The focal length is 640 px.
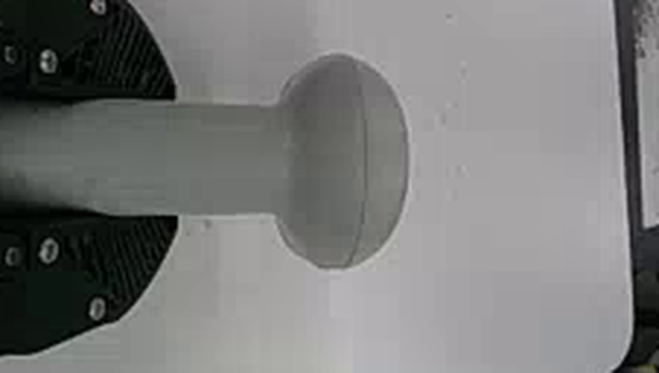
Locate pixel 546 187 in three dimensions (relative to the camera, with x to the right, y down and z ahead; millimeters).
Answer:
(151, 1, 431)

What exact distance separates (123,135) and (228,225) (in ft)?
0.29

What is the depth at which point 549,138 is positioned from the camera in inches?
17.01

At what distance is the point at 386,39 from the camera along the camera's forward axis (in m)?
0.33

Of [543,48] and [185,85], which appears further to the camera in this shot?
[543,48]

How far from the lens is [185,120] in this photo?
19.4cm

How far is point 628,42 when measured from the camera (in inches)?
84.12

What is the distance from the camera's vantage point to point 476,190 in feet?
1.25

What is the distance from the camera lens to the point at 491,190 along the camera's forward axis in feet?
1.28

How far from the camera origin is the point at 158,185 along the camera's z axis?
19.2 cm

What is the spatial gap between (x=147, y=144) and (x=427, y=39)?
207 mm

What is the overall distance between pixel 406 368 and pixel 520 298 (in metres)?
0.11

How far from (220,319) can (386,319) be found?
0.10 metres

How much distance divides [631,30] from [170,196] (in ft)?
7.61

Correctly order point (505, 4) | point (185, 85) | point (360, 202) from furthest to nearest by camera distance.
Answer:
1. point (505, 4)
2. point (185, 85)
3. point (360, 202)

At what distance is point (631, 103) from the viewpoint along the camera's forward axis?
2.15 metres

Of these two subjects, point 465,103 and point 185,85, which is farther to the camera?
point 465,103

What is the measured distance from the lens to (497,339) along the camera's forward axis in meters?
0.40

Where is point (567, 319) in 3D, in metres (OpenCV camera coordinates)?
(0.171, 0.095, 0.448)

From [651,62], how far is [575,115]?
82.98 inches

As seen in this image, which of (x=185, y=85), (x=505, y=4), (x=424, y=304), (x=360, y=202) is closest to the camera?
(x=360, y=202)

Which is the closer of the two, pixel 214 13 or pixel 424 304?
pixel 214 13

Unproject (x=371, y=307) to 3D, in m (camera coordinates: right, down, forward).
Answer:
(0.022, 0.061, 0.327)
